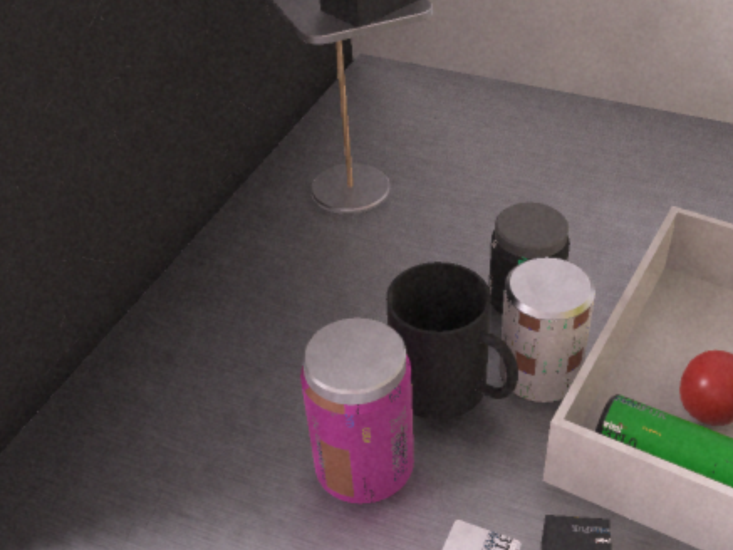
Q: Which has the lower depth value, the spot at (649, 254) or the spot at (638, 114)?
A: The nearer one is the spot at (649, 254).
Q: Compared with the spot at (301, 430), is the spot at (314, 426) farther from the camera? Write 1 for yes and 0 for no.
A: 0
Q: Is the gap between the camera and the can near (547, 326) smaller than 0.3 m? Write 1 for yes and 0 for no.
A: 0
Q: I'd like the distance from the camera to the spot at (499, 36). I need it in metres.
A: Around 1.130 m.
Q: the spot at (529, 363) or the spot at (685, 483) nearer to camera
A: It looks like the spot at (685, 483) is nearer.
